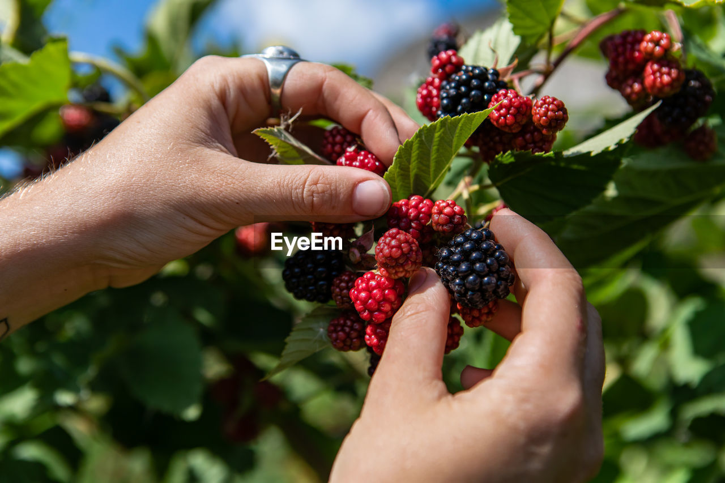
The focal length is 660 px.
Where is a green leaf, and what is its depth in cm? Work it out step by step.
Pixel: (561, 174)
Endpoints: (504, 199), (656, 106)
Size in pixels = √((656 − 504)² + (199 − 106)²) = 178 px
Actual size ≈ 5.5 cm
Depth = focal length × actual size / size in pixels = 660 × 5.5 / 178 = 20.4 cm
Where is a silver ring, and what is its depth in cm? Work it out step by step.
Pixel: (277, 70)
Endpoints: (274, 116), (277, 45)
Size in pixels = √((277 − 274)² + (116 − 45)²) = 71 px
Actual size ≈ 2.6 cm
Depth = focal length × actual size / size in pixels = 660 × 2.6 / 71 = 24.2 cm
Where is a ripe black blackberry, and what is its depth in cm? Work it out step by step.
Pixel: (476, 268)
Endpoints: (455, 237), (496, 298)
Size in pixels = √((496 − 455)² + (298 − 237)²) = 73 px
Actual size ≈ 2.0 cm
Depth = focal length × actual size / size in pixels = 660 × 2.0 / 73 = 18.1 cm
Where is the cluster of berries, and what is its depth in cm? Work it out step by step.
Pixel: (397, 266)
Endpoints: (295, 295), (506, 253)
Size in pixels = √((506 − 295)² + (295 − 253)²) = 215 px
Actual size ≈ 6.1 cm
Depth = focal length × actual size / size in pixels = 660 × 6.1 / 215 = 18.7 cm
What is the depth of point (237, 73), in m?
0.23
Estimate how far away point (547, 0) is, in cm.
20.5
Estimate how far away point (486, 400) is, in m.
0.16
